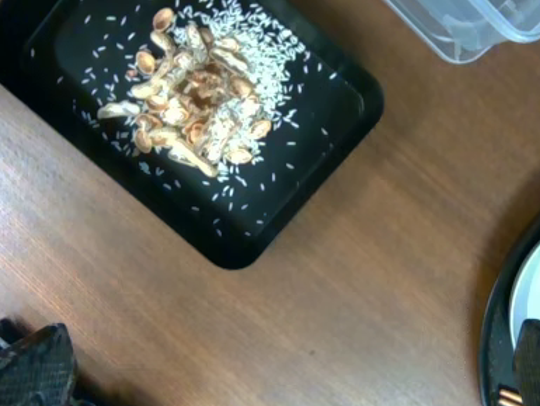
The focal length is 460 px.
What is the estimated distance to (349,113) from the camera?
0.371 metres

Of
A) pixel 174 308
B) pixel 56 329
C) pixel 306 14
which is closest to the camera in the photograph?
pixel 56 329

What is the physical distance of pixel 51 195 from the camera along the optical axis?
0.402m

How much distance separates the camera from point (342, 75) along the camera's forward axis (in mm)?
365

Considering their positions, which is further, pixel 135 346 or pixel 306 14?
pixel 135 346

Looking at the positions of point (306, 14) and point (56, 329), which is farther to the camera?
point (306, 14)

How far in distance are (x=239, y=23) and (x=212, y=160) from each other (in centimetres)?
11.4

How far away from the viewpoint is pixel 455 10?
34.1cm

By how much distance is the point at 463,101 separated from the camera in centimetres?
36.5

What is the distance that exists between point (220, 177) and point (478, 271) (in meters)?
0.235

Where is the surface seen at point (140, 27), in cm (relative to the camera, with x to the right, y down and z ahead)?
(-10.5, -14.3, 37.3)

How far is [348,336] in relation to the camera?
40.0cm

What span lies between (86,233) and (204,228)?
0.104m

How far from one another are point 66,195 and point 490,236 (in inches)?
14.34

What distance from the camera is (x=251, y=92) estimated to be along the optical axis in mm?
370

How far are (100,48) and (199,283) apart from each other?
0.213m

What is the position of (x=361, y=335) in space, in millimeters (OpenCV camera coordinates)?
(80, 115, 398)

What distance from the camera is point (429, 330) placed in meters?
0.393

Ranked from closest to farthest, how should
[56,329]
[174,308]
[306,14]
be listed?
[56,329], [306,14], [174,308]

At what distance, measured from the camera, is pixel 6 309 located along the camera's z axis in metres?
0.419

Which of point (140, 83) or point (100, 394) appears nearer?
point (140, 83)

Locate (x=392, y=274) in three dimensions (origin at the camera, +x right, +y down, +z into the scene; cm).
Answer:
(10.5, 6.2, 38.9)
